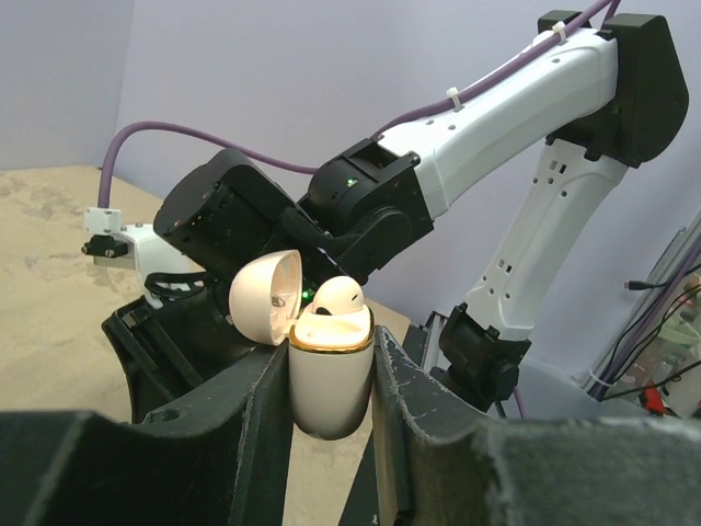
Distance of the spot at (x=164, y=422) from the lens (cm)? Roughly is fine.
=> The depth is 7 cm.
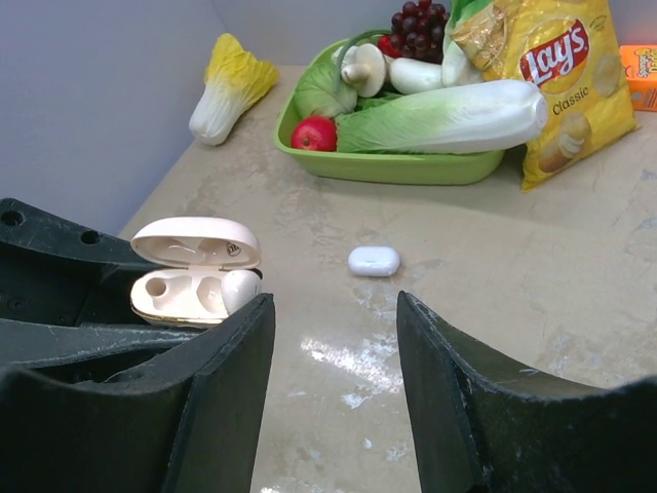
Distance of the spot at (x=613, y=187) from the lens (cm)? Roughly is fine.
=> The depth is 48 cm.
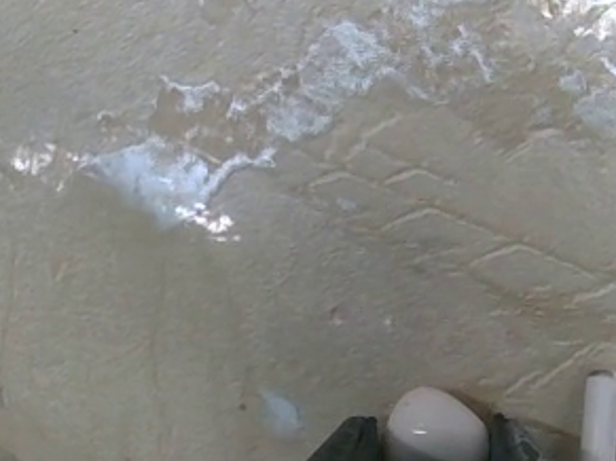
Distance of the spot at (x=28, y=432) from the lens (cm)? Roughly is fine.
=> The depth is 17 cm.
